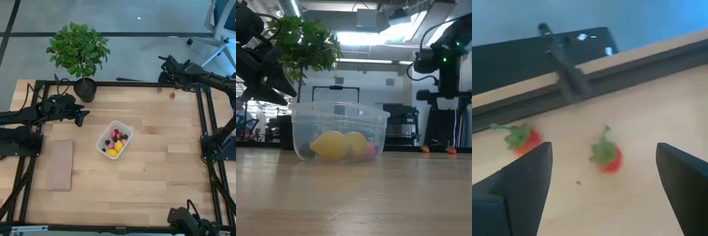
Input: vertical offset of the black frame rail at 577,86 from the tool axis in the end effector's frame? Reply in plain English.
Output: Go 1.6 cm up.
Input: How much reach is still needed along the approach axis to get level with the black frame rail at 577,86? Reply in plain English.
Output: Close to 9.1 cm.
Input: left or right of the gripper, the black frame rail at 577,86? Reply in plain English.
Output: Pretty sure it's left.
